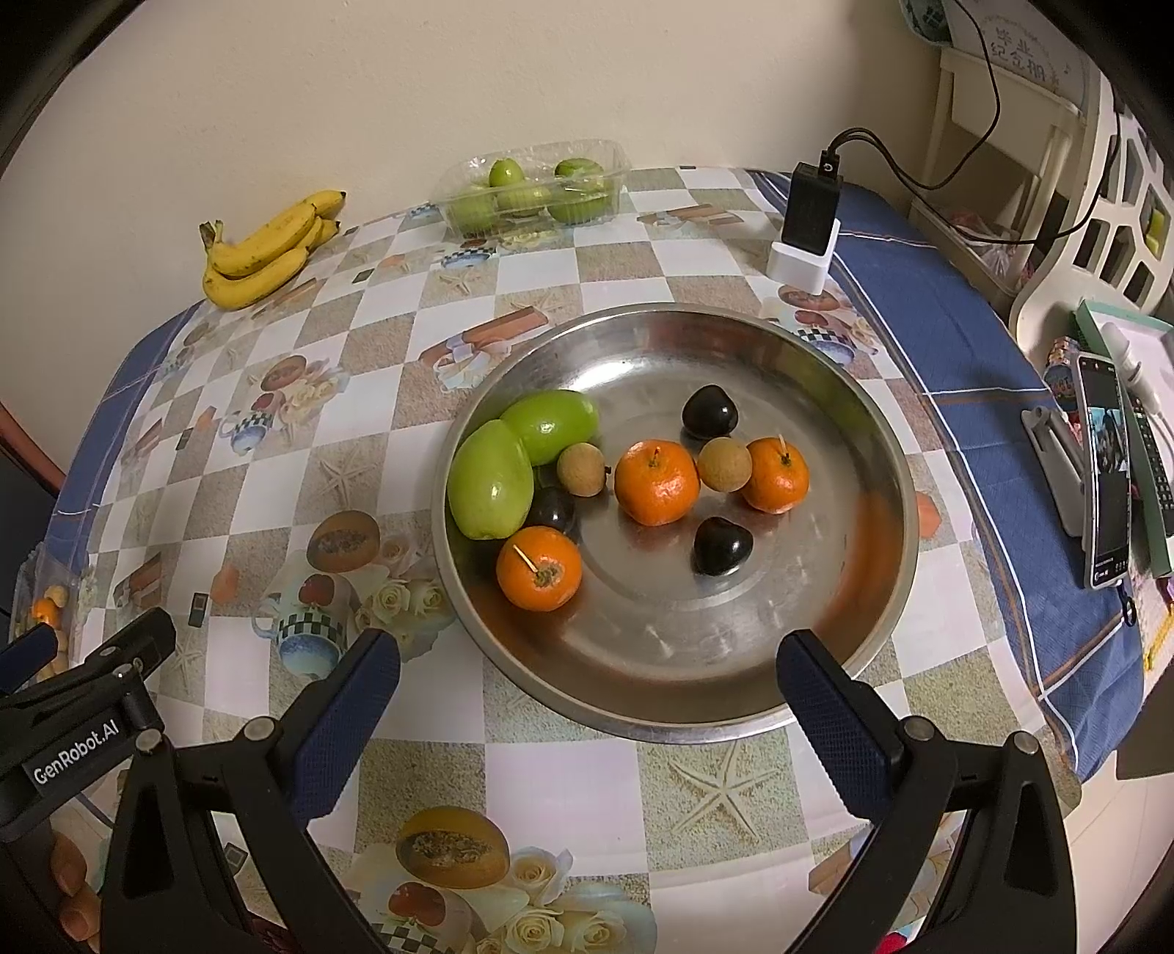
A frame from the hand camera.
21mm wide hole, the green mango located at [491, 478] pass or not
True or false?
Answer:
False
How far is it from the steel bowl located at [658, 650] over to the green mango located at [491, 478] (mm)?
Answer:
Measured point to point, the steel bowl located at [658, 650] and the green mango located at [491, 478] are 105mm apart.
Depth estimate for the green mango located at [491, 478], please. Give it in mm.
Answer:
The distance from the camera to the green mango located at [491, 478] is 188mm.
